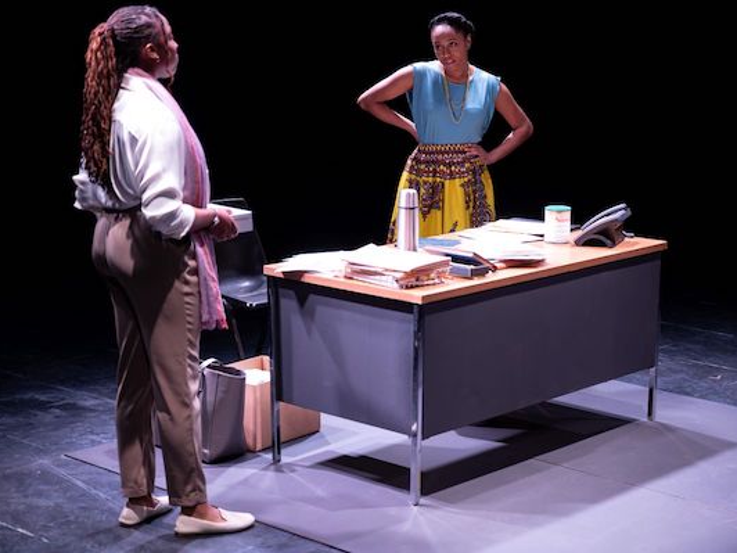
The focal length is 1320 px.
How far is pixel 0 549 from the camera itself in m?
4.02

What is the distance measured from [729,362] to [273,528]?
9.05ft

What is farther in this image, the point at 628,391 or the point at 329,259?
the point at 628,391

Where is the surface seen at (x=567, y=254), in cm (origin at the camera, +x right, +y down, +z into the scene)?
(74, -8, 492)

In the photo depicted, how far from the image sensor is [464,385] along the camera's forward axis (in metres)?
4.48

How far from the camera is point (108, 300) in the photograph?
290 inches

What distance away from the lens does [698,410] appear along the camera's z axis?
538cm

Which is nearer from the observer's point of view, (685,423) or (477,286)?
(477,286)

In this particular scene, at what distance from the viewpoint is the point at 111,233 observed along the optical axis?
3982 mm

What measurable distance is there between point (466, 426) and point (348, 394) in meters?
0.61

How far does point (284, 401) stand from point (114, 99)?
135cm

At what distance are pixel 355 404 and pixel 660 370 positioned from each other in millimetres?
2024

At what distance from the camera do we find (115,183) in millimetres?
3917

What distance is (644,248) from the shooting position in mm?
5091

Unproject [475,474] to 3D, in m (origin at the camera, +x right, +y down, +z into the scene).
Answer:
(0.38, 0.70, 4.68)

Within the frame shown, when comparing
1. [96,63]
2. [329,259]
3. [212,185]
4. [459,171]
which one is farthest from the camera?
[212,185]

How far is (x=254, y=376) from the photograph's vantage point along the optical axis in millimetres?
5050

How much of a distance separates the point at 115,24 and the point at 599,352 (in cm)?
223

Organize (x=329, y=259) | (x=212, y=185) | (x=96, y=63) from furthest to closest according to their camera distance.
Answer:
1. (x=212, y=185)
2. (x=329, y=259)
3. (x=96, y=63)

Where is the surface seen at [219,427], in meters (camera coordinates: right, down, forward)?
(-0.54, 0.55, 4.77)

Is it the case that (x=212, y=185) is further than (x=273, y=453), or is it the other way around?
(x=212, y=185)

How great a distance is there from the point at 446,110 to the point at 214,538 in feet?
7.25

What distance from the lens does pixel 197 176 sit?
13.1 ft
